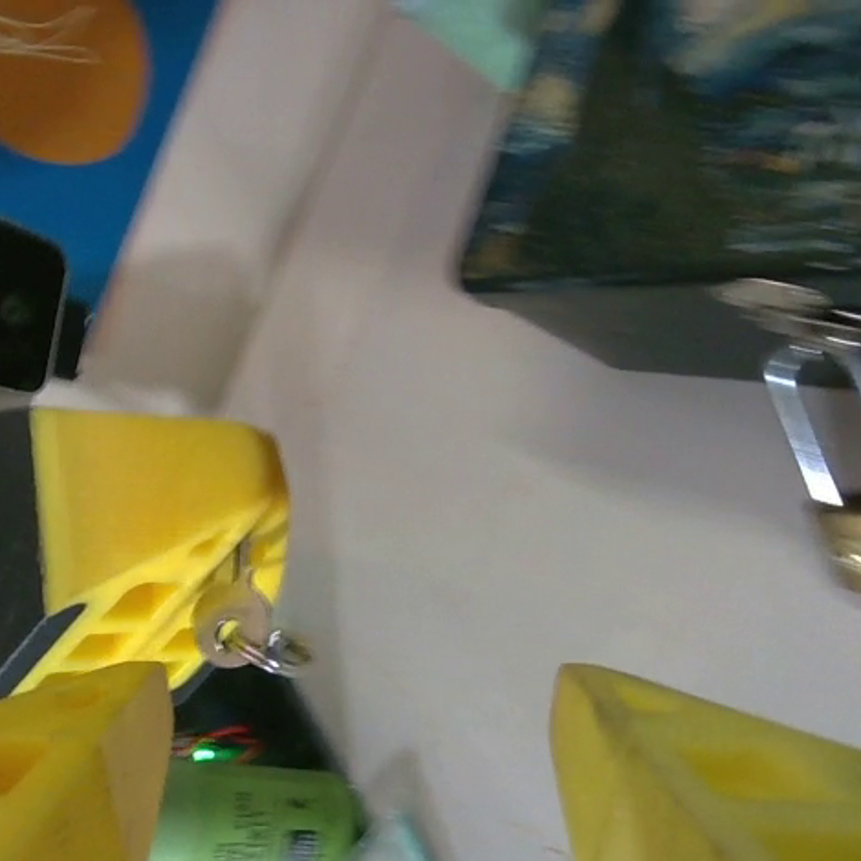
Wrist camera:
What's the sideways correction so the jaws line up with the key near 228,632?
0.9 inches to the left.

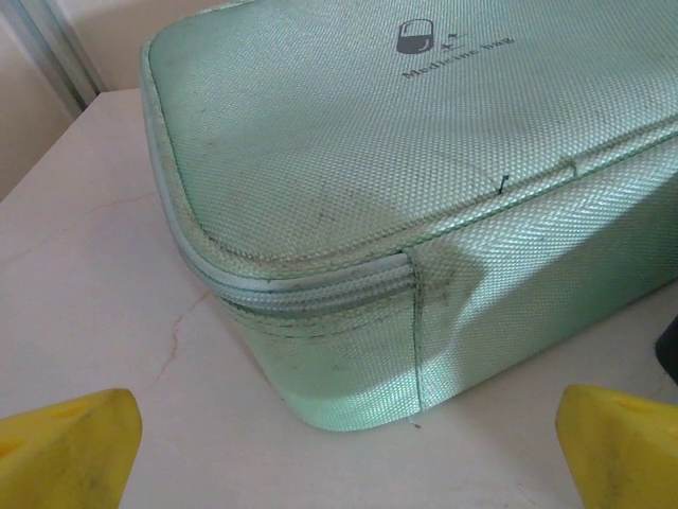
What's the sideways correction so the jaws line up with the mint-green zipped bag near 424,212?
0.8 inches to the right.

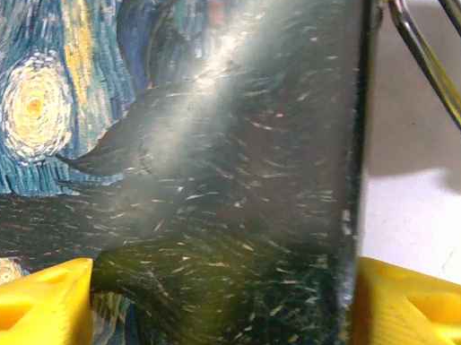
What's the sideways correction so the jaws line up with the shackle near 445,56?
3.3 inches to the right.

